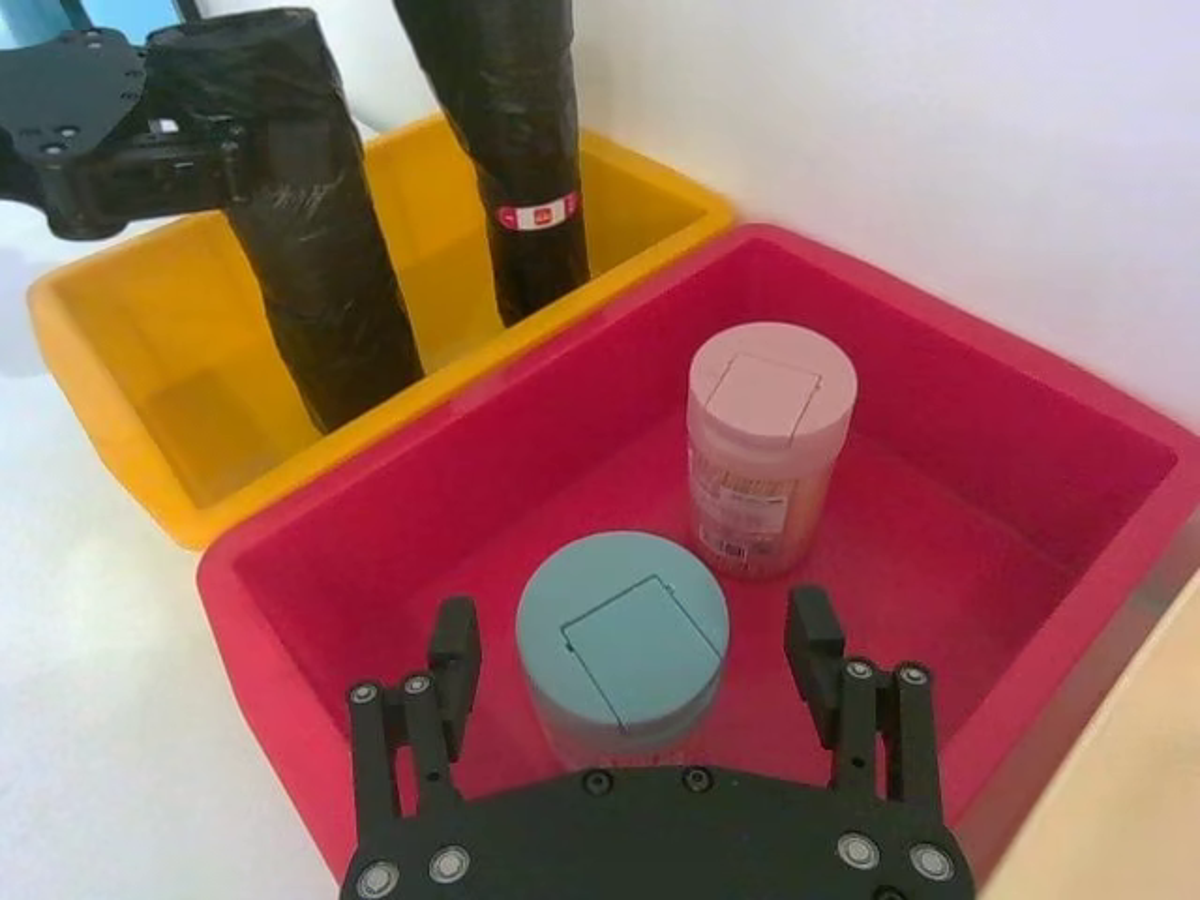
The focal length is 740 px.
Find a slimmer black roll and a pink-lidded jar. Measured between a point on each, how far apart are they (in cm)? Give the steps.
Slimmer black roll: pixel (259, 70), depth ≈ 20.4 cm
Pink-lidded jar: pixel (773, 394), depth ≈ 21.4 cm
Gap in the image plane ≈ 17.1 cm
Depth gap = 21.4 - 20.4 = 1.0 cm
Distance = √(gap in the image plane² + depth gap²) = √(17.1² + 1.0²) = 17.1 cm
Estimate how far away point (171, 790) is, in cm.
23.8
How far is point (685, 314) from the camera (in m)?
0.287
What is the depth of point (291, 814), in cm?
22.9
